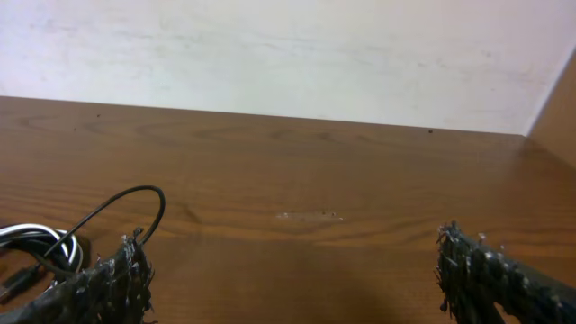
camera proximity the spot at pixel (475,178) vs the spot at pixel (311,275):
the spot at pixel (311,275)
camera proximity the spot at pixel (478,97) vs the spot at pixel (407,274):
the spot at pixel (407,274)
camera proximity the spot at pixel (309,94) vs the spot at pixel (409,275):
the spot at pixel (409,275)
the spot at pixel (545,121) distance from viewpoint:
61 centimetres
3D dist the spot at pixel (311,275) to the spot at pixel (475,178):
34 centimetres
